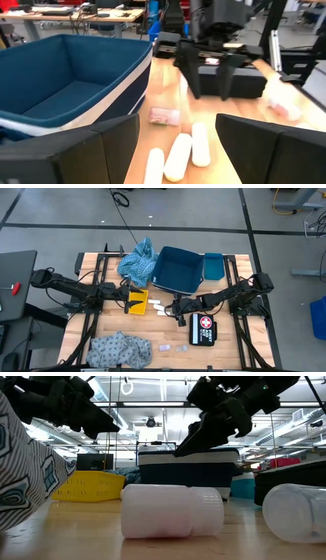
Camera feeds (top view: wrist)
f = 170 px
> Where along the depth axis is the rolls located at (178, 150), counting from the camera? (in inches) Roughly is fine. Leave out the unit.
10
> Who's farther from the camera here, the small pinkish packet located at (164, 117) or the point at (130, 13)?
point at (130, 13)
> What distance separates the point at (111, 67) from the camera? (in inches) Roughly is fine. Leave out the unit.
18
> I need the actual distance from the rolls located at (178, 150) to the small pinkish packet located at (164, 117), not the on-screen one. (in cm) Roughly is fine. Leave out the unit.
9
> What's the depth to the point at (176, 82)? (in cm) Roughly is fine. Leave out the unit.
49
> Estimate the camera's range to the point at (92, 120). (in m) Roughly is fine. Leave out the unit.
0.19
